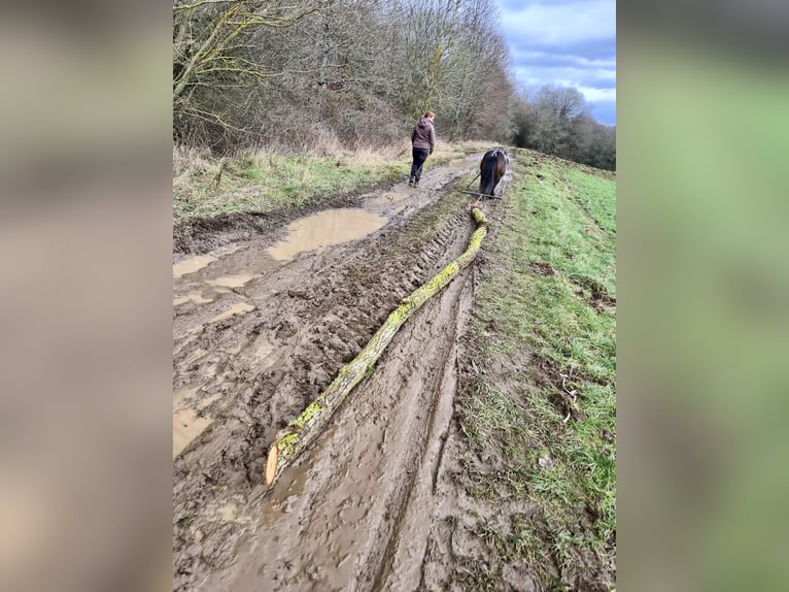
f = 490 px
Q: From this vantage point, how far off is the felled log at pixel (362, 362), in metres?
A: Estimated at 5.02 m.
